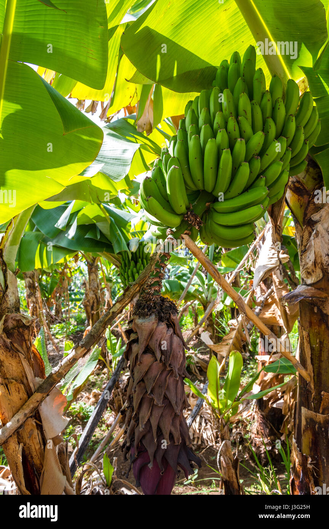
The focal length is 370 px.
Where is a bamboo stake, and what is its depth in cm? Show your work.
Pixel: (241, 303)
Endpoints: (182, 235), (309, 381)
Size in pixels = sqrt((309 - 182)^2 + (381 - 235)^2) = 194 px
Real size ≈ 61.3 cm
Depth = focal length * real size / size in pixels = 370 * 61.3 / 194 = 116.9 cm
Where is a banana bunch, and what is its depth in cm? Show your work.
Pixel: (233, 152)
Endpoints: (174, 226), (289, 80)
Size in pixels = sqrt((289 - 174)^2 + (226 - 80)^2) = 186 px
Real size ≈ 51.9 cm
Depth = focal length * real size / size in pixels = 370 * 51.9 / 186 = 103.2 cm
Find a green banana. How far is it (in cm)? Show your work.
Pixel: (241, 200)
Endpoints: (210, 208), (267, 192)
Size in pixels = sqrt((267 - 210)^2 + (208 - 192)^2) = 59 px
Real size ≈ 15.8 cm
Depth = focal length * real size / size in pixels = 370 * 15.8 / 59 = 99.1 cm
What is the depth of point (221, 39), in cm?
126.7
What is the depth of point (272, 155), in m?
1.021
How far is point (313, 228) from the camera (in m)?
1.489
